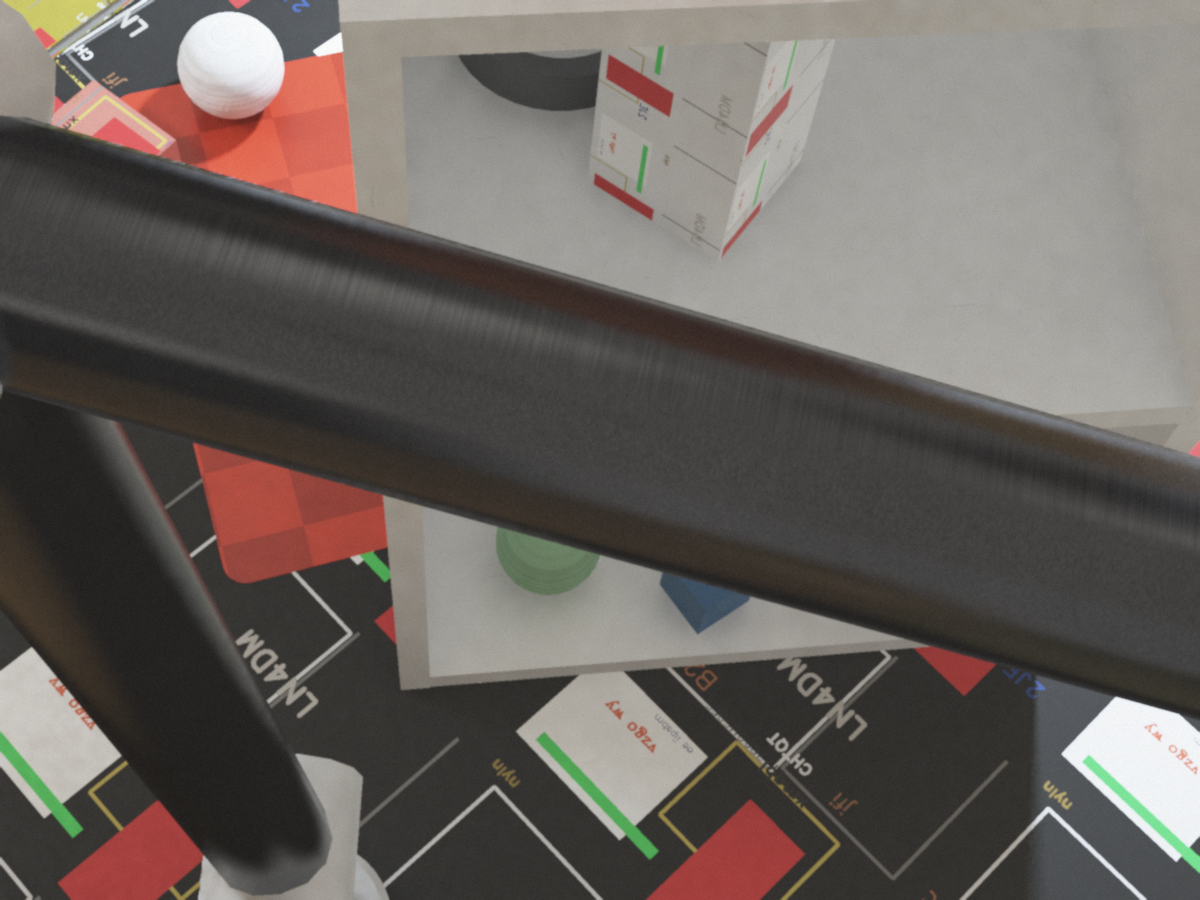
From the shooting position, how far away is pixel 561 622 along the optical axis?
3.192ft

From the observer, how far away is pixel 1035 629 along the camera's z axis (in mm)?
325

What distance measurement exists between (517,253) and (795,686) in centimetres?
33.8

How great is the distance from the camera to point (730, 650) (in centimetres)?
97.3

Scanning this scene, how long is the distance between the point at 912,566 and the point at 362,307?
0.107 metres

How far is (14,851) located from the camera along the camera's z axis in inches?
36.02

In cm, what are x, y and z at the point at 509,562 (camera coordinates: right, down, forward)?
(-4.8, 5.9, 94.5)

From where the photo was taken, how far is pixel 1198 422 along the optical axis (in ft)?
2.514

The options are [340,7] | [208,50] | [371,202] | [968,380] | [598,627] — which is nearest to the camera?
[340,7]

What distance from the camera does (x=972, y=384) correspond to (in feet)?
2.458

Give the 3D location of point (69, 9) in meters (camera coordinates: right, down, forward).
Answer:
(-0.335, -0.278, 1.138)

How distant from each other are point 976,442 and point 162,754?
31.2cm

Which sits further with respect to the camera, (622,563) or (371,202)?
(622,563)

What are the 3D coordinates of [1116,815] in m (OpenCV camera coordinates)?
(0.277, 0.196, 0.964)

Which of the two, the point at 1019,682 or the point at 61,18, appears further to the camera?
the point at 61,18

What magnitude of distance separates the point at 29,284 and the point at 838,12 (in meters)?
0.268

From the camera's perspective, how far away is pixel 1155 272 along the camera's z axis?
78.0 cm

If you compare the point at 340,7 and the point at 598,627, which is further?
the point at 598,627

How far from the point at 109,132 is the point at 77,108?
0.088 ft

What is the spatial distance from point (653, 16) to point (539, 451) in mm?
214

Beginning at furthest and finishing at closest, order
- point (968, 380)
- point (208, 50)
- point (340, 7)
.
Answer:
point (208, 50) > point (968, 380) > point (340, 7)

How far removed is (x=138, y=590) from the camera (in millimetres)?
450

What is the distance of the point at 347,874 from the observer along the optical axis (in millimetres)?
740
